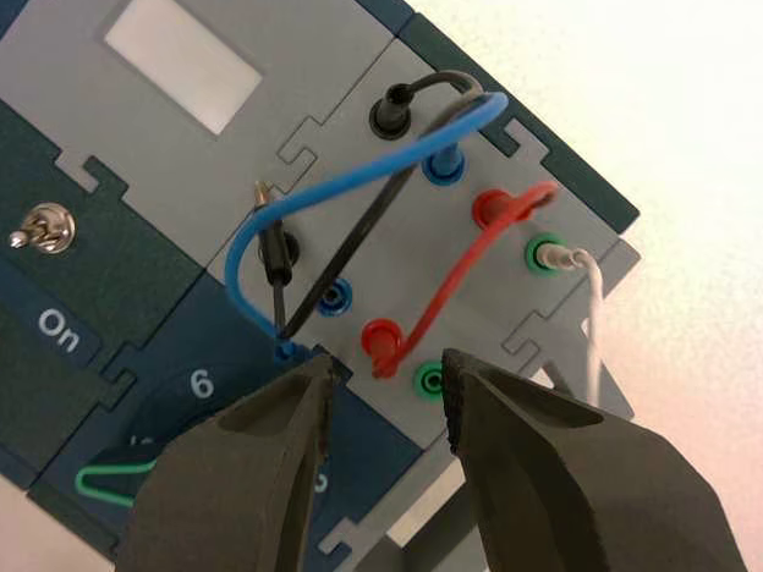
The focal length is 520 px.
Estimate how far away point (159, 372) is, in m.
0.183
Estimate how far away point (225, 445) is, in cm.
8.2
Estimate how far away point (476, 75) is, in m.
0.168
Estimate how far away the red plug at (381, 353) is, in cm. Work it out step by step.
Real size: about 2.0 cm
Endpoints: (381, 319), (381, 378)
Apparent size = 378 - 319 = 59 px
Depth = focal length * real size / apparent size = 520 * 2.0 / 59 = 17.6 cm
